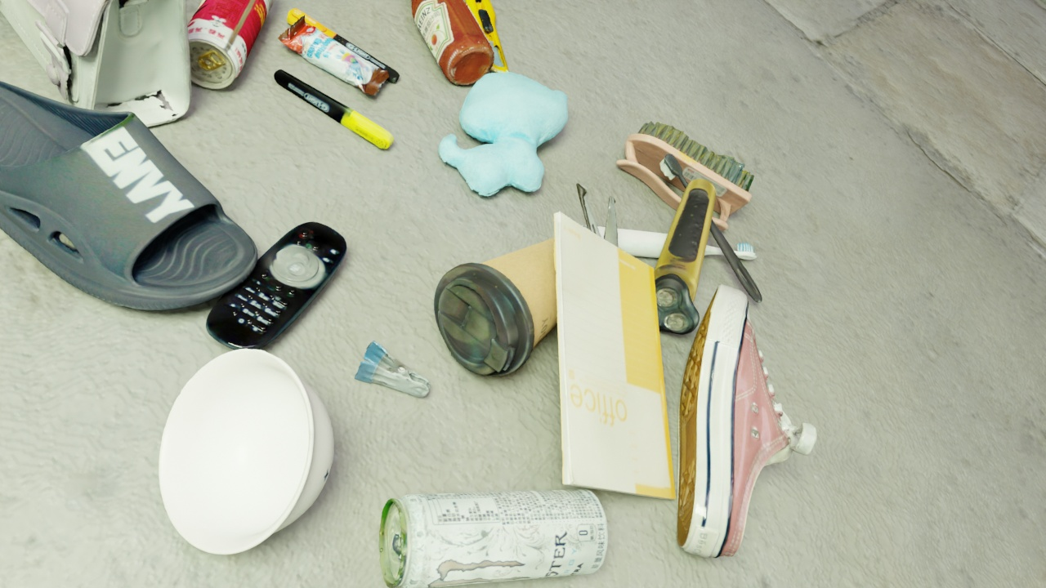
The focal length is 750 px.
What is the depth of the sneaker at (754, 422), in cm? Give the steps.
Opposite edges: (725, 284), (718, 557)
Actual size parallel to the image plane ≈ 22.6 cm
Apparent size = √((725 − 718)² + (557 − 284)²) = 273 px
Depth = focal length × actual size ÷ apparent size = 750 × 22.6 ÷ 273 = 62.1 cm
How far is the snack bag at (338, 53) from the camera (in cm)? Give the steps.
Opposite edges: (288, 28), (381, 88)
Actual size parallel to the image plane ≈ 10.8 cm
Apparent size = √((381 − 288)² + (88 − 28)²) = 111 px
Depth = focal length × actual size ÷ apparent size = 750 × 10.8 ÷ 111 = 73.0 cm
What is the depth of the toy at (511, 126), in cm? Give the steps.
Opposite edges: (528, 77), (478, 195)
Actual size parallel to the image plane ≈ 12.9 cm
Apparent size = √((528 − 478)² + (195 − 77)²) = 128 px
Depth = focal length × actual size ÷ apparent size = 750 × 12.9 ÷ 128 = 75.6 cm
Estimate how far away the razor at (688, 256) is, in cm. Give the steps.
Opposite edges: (695, 179), (674, 333)
Actual size parallel to the image plane ≈ 15.0 cm
Apparent size = √((695 − 674)² + (333 − 179)²) = 155 px
Depth = focal length × actual size ÷ apparent size = 750 × 15.0 ÷ 155 = 72.6 cm
